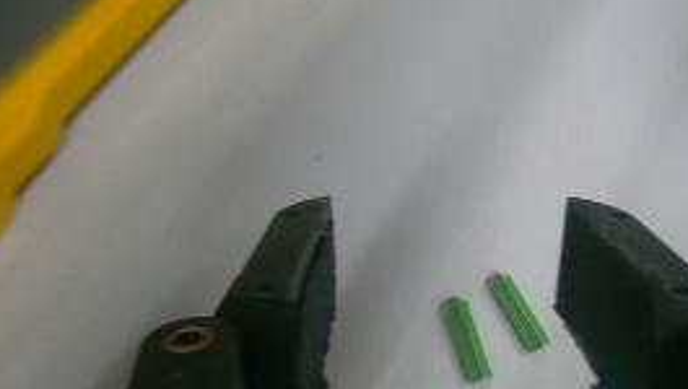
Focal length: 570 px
Prompt: What's the distance from my viewpoint to the surface at (385, 333) in cm? Round it. Don't use digits.
Response: seventeen centimetres

Prompt: So which is further, the pegs at (520, 315) or the surface at (260, 94)?
Response: the surface at (260, 94)

Prompt: What is the Euclidean distance between the surface at (385, 333) and the pegs at (520, 315) in cm? Round it. Don't use digits.
Response: four centimetres

Prompt: The surface at (315, 162) — depth in cm? Round it. Don't use digits.
Response: nineteen centimetres

Prompt: Pick the farther one: the surface at (626, 348) or the surface at (520, 29).
Response: the surface at (520, 29)

Prompt: How far is the surface at (302, 97) away from the surface at (626, 348) in cm? Round it. Don't use digits.
Response: fifteen centimetres

Prompt: Roughly how far is the surface at (260, 94) from the surface at (642, 172) in the actual scene in cm? Round it. Don't use digits.
Response: fourteen centimetres

